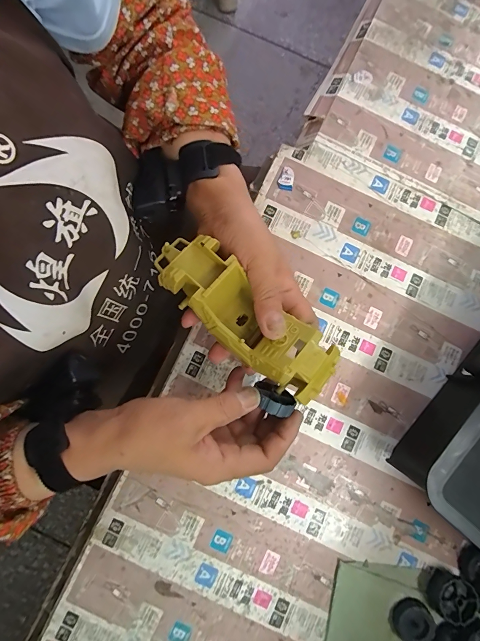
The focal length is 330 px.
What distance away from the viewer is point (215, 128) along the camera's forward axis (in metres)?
0.292

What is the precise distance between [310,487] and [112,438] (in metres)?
0.227

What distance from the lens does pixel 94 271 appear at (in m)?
0.287

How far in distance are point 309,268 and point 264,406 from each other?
183 mm

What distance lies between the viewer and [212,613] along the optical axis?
1.132 ft

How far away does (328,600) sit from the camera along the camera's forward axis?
13.84 inches

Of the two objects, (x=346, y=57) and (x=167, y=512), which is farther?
(x=346, y=57)

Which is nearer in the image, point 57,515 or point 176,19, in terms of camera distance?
point 176,19

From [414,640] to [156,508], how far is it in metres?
0.291

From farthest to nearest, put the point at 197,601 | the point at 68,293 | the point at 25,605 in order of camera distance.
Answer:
the point at 25,605
the point at 197,601
the point at 68,293

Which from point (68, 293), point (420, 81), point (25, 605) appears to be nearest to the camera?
point (68, 293)

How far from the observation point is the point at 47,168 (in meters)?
0.211

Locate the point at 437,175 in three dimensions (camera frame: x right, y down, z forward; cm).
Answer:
(24.3, -17.8, 40.8)

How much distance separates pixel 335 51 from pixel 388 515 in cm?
153.5

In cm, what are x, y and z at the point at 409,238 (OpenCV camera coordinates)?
(20.3, -9.8, 39.7)

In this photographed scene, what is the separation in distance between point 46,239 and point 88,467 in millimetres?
167

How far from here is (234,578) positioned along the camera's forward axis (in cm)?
35.0

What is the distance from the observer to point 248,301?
0.984 feet

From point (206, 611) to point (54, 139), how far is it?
1.438ft

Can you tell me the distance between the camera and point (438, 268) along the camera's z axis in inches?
15.51

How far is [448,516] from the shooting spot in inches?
10.44

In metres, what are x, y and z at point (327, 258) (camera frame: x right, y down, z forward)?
(0.103, -0.073, 0.392)

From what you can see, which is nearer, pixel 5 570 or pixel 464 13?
pixel 464 13
